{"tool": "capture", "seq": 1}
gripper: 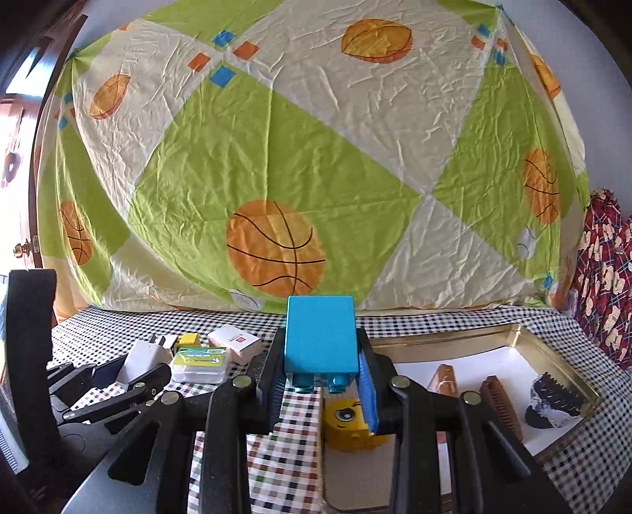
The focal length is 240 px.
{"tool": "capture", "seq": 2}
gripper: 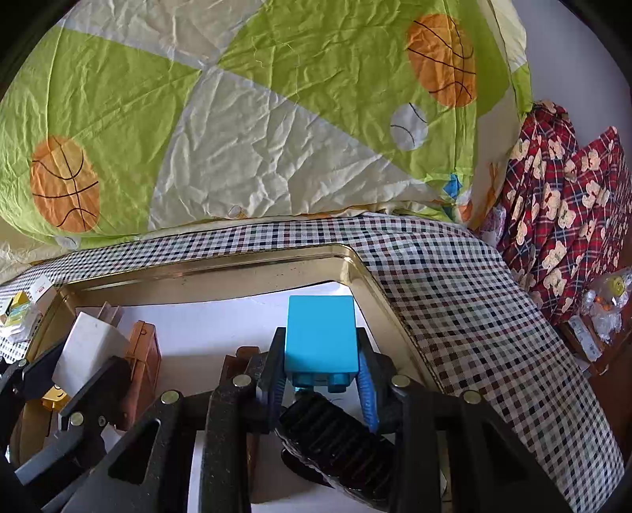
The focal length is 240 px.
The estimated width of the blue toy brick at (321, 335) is 31 millimetres.
